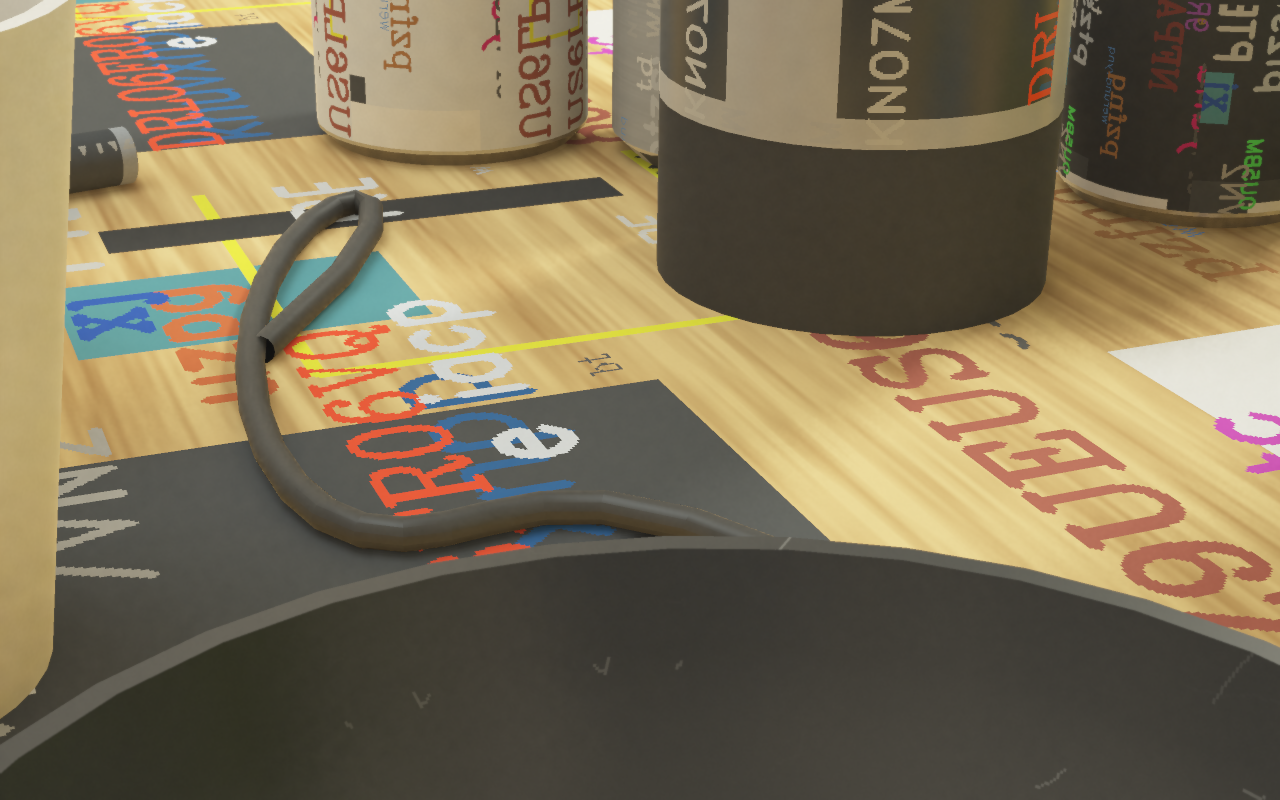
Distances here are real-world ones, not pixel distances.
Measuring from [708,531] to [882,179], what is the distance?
10.9 centimetres

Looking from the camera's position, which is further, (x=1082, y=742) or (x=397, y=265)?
(x=397, y=265)

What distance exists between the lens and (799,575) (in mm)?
219

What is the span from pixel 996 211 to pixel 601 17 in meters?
0.299

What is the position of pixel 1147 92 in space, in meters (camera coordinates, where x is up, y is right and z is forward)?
(0.073, 0.120, 0.473)

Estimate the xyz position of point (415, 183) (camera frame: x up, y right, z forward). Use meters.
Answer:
(0.055, -0.057, 0.509)

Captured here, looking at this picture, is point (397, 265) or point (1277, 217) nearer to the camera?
point (397, 265)

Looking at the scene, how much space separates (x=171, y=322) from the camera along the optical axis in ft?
1.372

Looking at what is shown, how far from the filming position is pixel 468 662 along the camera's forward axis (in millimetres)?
215

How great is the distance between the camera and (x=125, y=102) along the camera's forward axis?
57.7 centimetres

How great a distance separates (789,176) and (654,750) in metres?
0.206

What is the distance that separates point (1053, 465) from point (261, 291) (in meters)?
0.168

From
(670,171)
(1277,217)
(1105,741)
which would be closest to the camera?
(1105,741)

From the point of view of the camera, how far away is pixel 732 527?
1.058 feet

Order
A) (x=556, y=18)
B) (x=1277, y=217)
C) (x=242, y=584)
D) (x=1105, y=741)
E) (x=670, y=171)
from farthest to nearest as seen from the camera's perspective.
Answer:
(x=556, y=18) → (x=1277, y=217) → (x=670, y=171) → (x=242, y=584) → (x=1105, y=741)

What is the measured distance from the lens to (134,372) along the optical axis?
393 mm

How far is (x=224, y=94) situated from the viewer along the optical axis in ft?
1.923

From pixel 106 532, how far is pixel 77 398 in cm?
5.8

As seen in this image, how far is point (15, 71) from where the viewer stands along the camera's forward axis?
24.1cm

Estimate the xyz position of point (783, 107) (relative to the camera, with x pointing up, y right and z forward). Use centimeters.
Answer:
(5.9, 2.9, 40.1)

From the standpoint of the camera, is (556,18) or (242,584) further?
(556,18)

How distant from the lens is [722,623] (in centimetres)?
22.0

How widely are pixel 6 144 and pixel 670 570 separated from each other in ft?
0.320
